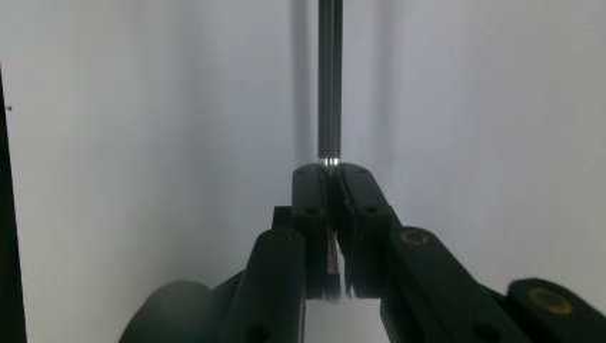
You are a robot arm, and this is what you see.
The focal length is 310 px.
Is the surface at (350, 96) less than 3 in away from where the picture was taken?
nope
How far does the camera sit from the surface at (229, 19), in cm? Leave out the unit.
13.6
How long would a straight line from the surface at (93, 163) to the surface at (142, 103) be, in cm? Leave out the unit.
3.7
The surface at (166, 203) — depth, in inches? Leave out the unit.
5.7
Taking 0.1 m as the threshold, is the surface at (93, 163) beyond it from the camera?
yep
